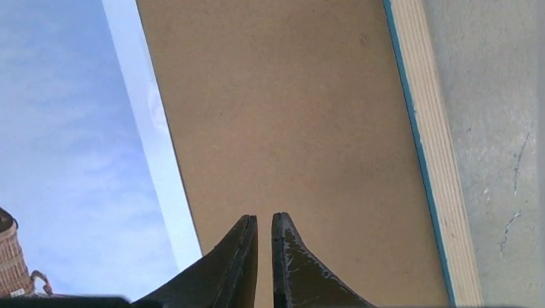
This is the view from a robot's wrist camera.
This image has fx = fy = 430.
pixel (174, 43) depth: 220 millimetres
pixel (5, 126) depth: 237 millimetres
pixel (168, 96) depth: 229 millimetres
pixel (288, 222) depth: 133 millimetres
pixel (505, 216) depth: 242 millimetres
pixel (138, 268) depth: 261 millimetres
